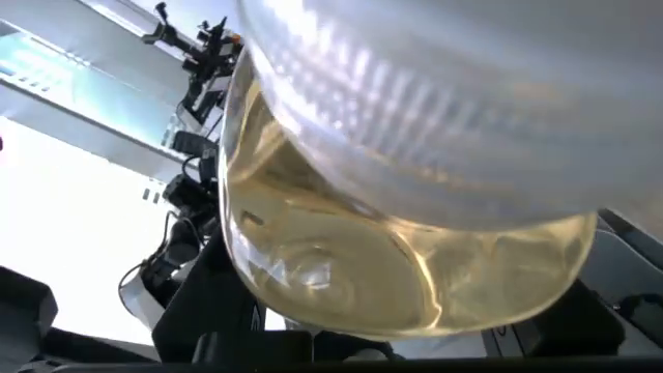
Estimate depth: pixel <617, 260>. 92.0 centimeters.
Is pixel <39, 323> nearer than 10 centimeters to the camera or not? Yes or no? No.
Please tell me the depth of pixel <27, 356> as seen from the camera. 24.6 centimeters.
